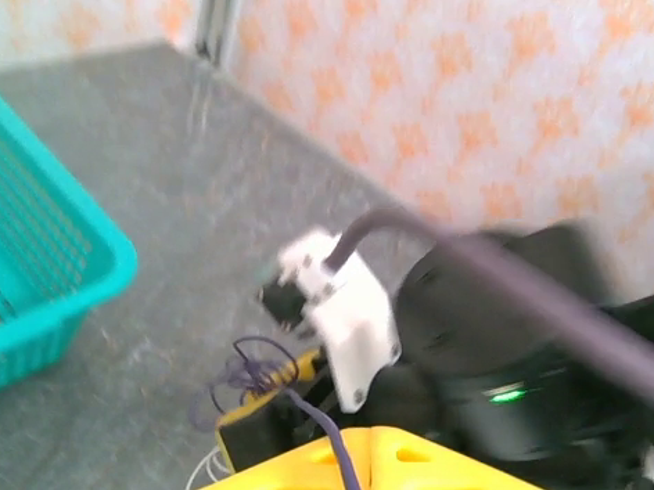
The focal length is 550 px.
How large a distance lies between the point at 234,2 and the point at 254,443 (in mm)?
683

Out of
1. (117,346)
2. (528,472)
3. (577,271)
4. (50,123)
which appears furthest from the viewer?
(50,123)

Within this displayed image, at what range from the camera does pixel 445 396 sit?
6.23 inches

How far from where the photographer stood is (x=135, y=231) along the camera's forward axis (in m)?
0.501

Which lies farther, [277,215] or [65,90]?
[65,90]

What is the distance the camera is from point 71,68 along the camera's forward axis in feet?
2.137

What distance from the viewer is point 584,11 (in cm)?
53.3

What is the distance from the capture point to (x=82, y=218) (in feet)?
1.179

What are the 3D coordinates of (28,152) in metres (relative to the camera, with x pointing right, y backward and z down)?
(-0.202, -0.383, -0.062)

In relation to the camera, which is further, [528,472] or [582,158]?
[582,158]

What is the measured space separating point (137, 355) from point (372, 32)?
0.481 meters

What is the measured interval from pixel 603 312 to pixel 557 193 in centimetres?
52.7

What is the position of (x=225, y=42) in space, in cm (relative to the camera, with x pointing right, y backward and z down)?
(-14.9, -81.7, -29.9)

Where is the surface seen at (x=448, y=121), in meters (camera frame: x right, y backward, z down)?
(0.151, -0.670, -0.154)

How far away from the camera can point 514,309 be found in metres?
0.153

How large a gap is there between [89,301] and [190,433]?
0.128 m

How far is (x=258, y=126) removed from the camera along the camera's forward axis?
27.06 inches

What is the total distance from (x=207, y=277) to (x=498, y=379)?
374 millimetres

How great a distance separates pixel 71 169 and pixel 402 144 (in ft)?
1.301

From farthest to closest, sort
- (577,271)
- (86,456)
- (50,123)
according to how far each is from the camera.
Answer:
(50,123)
(86,456)
(577,271)

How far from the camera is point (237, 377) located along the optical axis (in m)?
0.427

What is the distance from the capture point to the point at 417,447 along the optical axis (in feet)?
0.268
